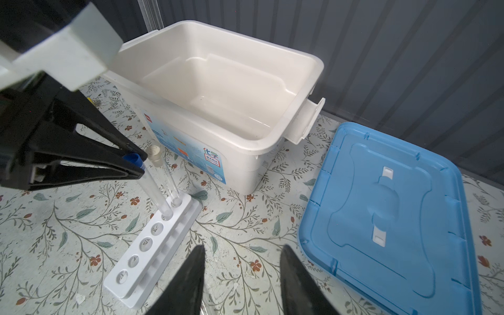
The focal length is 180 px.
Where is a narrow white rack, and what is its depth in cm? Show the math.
Pixel: (152, 246)
Endpoints: (138, 235), (170, 260)
Apparent size = √((170 - 138)² + (260 - 235)²) = 41 px
Physical size ≈ 6.1 cm
Depth = focal length × physical size / apparent size = 180 × 6.1 / 41 = 26.8 cm
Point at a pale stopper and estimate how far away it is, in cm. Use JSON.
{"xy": [154, 152], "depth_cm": 19.3}
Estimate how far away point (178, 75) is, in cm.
42.8
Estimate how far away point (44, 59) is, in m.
0.08
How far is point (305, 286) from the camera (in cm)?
6.5
